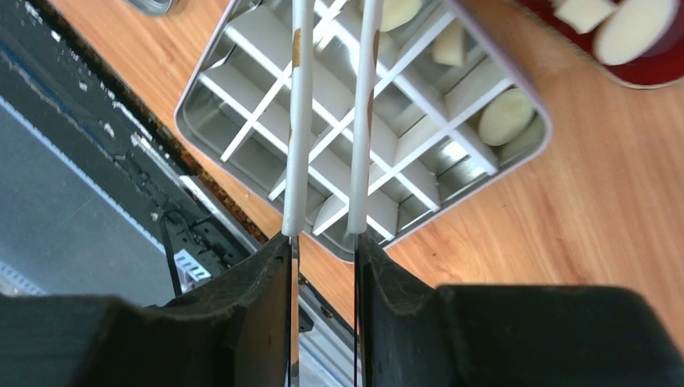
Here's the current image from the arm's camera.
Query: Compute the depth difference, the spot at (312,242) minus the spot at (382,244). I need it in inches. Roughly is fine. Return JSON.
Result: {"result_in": 4}
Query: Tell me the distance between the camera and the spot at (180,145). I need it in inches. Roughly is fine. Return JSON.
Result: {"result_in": 14}
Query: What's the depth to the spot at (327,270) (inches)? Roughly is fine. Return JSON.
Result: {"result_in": 15}
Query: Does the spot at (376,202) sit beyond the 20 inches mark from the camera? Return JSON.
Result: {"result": false}
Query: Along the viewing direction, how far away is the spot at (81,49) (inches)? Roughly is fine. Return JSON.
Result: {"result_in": 12}
